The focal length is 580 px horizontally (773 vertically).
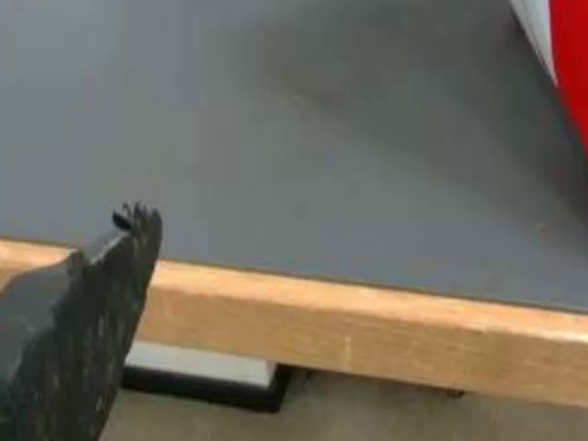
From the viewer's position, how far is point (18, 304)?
101 millimetres

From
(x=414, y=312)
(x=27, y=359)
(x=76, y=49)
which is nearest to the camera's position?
(x=27, y=359)

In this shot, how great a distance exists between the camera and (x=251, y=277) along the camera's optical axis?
0.230m

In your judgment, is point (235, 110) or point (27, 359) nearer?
point (27, 359)

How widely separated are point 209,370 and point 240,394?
0.080 m

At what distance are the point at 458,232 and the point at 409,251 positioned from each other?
0.94 inches

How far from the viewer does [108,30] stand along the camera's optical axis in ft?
1.568

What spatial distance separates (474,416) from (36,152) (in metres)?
1.060

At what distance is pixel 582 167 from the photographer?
26.7cm

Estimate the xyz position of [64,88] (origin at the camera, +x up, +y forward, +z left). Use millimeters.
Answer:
(65, 396, 149)

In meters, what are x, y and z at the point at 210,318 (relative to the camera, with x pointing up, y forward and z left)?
(-0.029, 0.230, 0.032)

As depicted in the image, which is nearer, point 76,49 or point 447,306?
point 447,306

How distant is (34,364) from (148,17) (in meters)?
0.429

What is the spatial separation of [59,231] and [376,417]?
1.032 metres

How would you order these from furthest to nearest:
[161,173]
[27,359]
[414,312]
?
[161,173], [414,312], [27,359]

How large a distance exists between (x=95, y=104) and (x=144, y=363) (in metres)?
1.016

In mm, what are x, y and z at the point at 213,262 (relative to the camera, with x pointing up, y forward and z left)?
(-13, 241, 32)

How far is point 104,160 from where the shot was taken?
31.9cm

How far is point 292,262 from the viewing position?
236mm

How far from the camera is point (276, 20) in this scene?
0.462m

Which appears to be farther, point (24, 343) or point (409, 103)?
point (409, 103)

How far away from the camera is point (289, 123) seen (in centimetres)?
33.0

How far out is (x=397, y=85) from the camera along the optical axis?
0.355 metres
